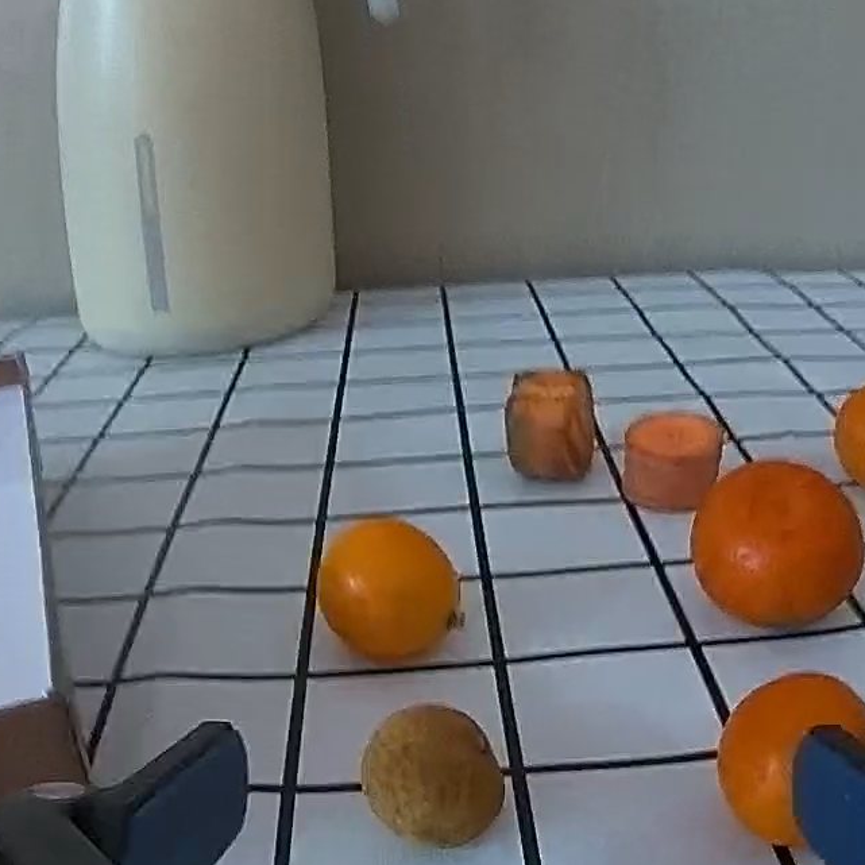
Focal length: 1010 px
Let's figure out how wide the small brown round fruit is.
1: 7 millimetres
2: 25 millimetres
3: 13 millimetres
2
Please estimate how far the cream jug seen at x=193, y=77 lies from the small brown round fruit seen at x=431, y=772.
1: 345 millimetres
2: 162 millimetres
1
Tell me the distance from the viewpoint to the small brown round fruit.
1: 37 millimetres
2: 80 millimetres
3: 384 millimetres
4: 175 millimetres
4
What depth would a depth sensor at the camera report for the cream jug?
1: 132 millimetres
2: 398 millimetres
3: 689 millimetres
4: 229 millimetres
2
